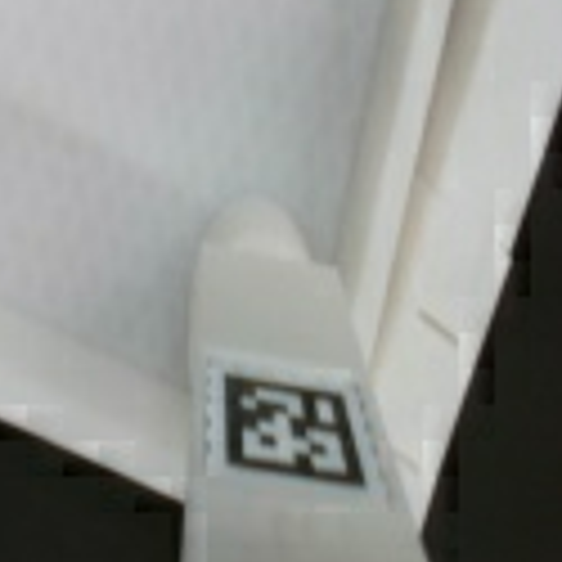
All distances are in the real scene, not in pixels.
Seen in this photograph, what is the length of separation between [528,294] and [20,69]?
0.460ft

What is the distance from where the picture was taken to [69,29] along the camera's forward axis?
0.577ft

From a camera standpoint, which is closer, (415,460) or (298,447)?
(298,447)

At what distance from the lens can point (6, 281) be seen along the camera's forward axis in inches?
7.23

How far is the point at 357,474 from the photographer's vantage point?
10.1cm

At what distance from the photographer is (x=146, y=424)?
6.82 inches

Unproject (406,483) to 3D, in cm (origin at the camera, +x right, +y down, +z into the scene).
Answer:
(3.1, 2.8, 17.6)

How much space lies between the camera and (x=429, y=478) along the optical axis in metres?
0.176

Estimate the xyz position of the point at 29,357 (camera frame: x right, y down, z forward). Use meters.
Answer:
(-0.061, 0.010, 0.171)

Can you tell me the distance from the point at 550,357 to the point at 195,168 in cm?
10.6

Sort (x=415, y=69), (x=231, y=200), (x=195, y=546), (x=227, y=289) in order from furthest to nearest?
(x=231, y=200), (x=415, y=69), (x=227, y=289), (x=195, y=546)

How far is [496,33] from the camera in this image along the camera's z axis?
16.1cm

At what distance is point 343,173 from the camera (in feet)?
0.622

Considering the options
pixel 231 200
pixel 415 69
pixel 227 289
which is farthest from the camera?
pixel 231 200

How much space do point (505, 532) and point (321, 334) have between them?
109mm

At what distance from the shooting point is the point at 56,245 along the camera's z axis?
7.23 inches

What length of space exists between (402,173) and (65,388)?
8.5 centimetres

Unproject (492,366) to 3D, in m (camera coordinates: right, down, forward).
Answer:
(0.060, 0.014, 0.205)

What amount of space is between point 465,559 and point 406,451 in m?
0.052

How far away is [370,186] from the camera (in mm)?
172

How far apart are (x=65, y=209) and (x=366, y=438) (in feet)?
0.341

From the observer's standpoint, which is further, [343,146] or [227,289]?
[343,146]

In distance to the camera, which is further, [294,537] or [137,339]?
[137,339]
